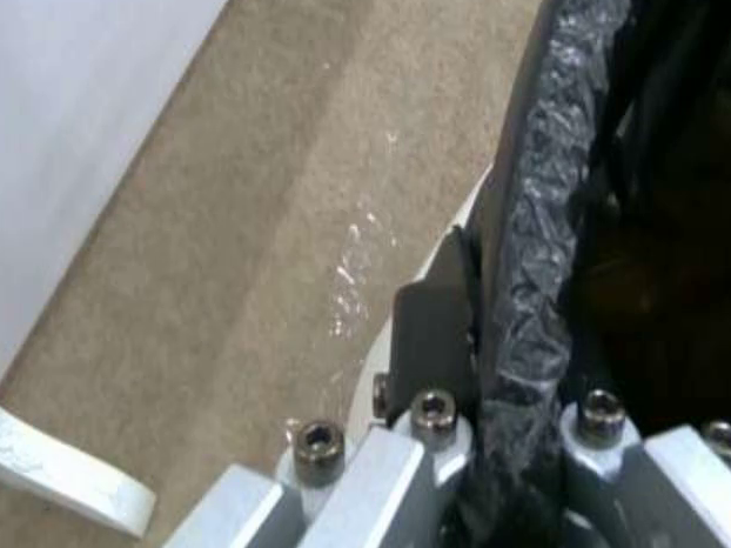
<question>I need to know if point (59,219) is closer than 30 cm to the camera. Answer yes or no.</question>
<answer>no</answer>
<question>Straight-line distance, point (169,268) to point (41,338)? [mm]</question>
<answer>It's about 106 mm.</answer>
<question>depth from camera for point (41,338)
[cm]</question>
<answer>50.1 cm, roughly.</answer>
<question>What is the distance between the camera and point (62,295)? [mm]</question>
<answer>It's roughly 515 mm from the lens.</answer>
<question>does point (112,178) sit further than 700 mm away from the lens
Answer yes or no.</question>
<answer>no</answer>
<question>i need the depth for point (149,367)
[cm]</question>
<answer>I'd say 49.8 cm.</answer>
